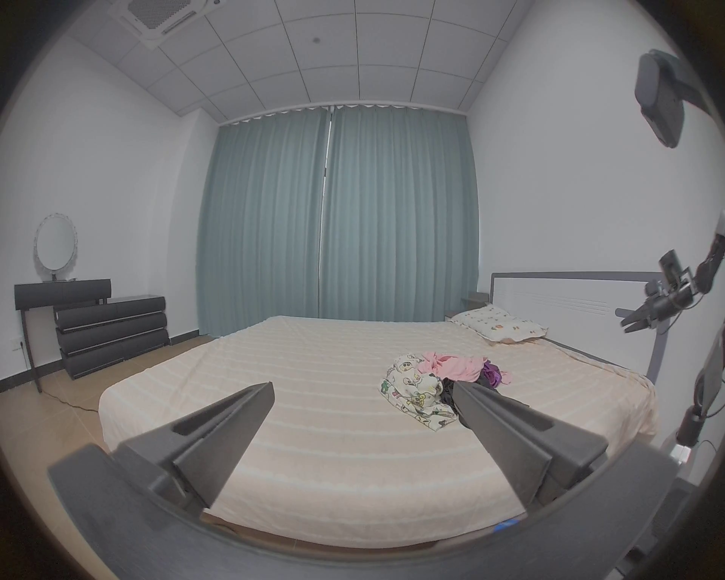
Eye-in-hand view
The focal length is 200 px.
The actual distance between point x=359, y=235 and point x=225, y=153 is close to 2.13 metres.
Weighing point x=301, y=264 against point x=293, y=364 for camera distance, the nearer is point x=293, y=364.
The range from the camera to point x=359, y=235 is 1.94 metres.
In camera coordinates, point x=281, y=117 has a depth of 1.87 metres.
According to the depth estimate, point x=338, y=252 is 1.96 metres from the camera.
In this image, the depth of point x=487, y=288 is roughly 1.73 metres.
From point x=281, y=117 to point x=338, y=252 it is 1.97 metres.
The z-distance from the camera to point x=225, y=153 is 1.91 metres.
